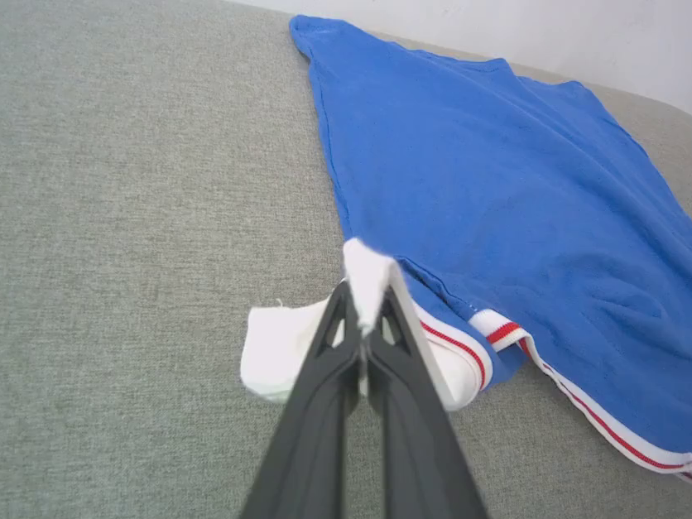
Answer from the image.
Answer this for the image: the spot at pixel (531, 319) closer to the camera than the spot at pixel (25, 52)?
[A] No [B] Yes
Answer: [B] Yes
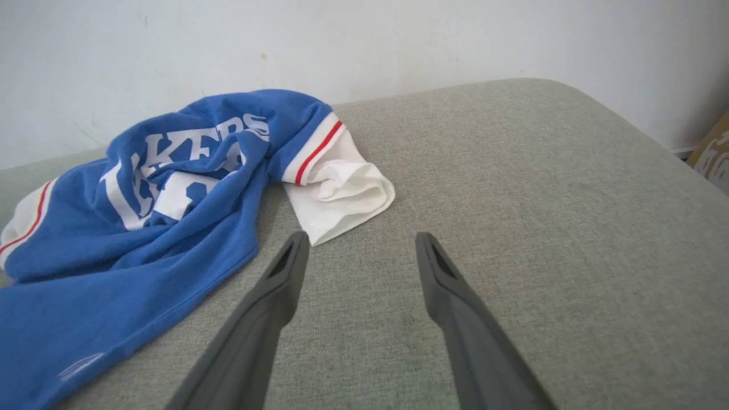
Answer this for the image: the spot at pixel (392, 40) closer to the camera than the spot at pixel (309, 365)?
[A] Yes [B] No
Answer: [B] No
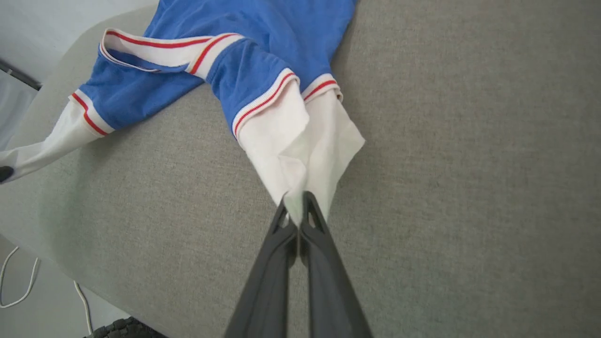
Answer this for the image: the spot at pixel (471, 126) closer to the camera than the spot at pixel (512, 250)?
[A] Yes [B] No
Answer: [B] No
